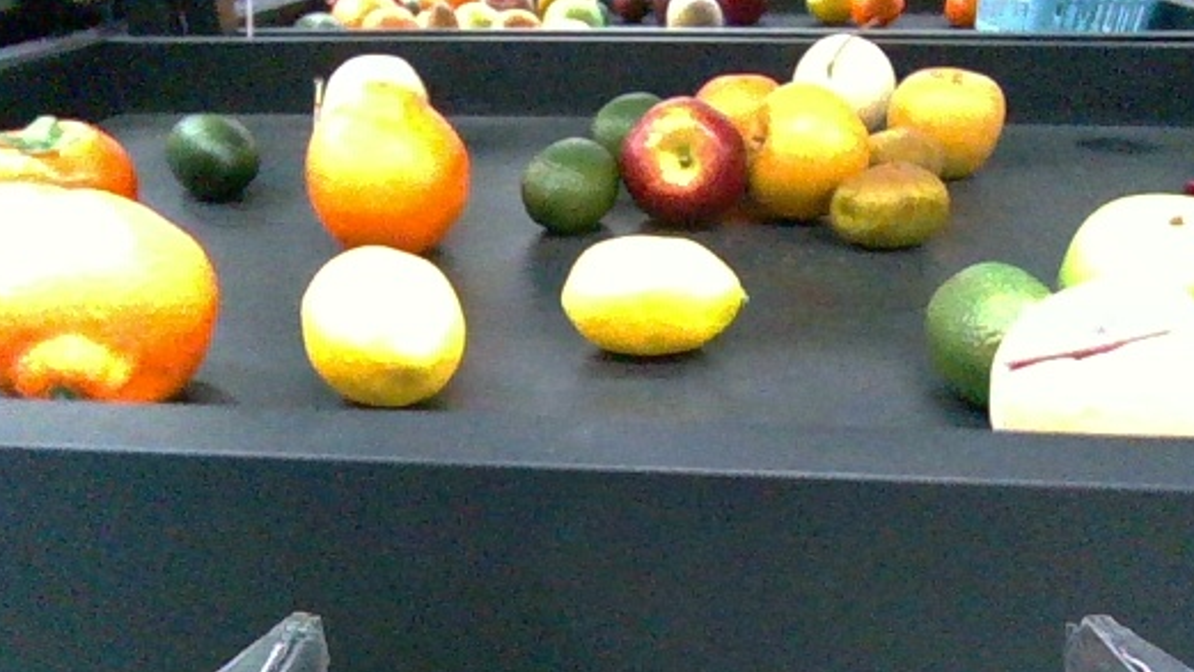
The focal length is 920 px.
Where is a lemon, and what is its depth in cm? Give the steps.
Pixel: (381, 317)
Endpoints: (303, 326), (464, 326)
Span in the image = 464 − 303 = 161 px
Actual span ≈ 6.5 cm
Distance = focal length × actual span ÷ span in the image = 920 × 6.5 ÷ 161 = 37.1 cm
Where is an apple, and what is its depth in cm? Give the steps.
Pixel: (684, 157)
Endpoints: (619, 160), (745, 160)
Span in the image = 745 − 619 = 126 px
Actual span ≈ 8.1 cm
Distance = focal length × actual span ÷ span in the image = 920 × 8.1 ÷ 126 = 59.1 cm
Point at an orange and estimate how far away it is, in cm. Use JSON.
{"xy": [88, 297], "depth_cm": 33.0}
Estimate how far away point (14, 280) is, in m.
0.32
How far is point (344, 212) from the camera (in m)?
0.52
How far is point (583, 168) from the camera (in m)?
0.57
